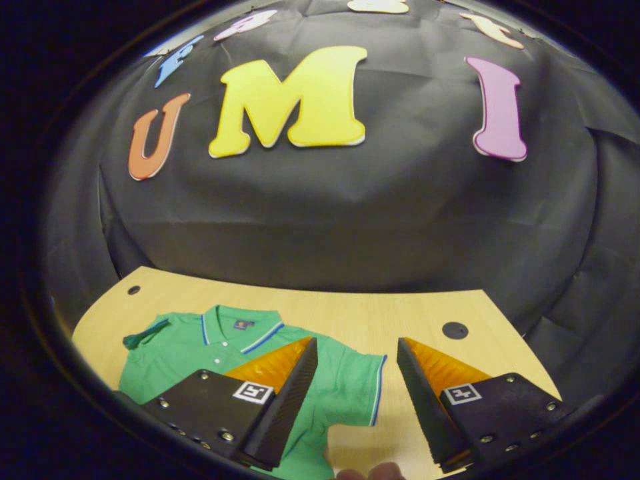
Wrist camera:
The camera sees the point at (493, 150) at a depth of 29 centimeters.
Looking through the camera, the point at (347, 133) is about 35 centimeters away.
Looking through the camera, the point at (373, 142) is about 35 centimeters away.
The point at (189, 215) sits 48 centimeters from the camera.
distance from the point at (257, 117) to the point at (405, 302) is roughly 56 centimeters
